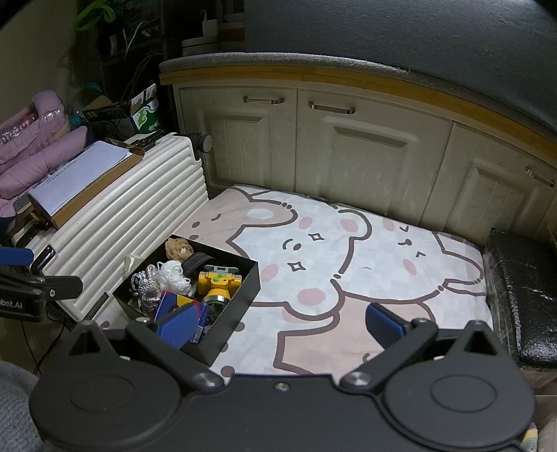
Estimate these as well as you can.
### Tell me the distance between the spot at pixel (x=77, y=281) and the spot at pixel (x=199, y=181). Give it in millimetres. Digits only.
533

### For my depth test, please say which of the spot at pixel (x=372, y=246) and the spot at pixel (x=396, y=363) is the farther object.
spot at pixel (x=372, y=246)

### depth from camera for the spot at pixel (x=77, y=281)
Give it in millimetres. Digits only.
166

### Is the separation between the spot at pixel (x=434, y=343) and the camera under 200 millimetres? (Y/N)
Y

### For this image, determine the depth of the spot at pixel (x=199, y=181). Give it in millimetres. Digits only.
659

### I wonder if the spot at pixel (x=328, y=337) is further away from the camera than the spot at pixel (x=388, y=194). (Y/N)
N

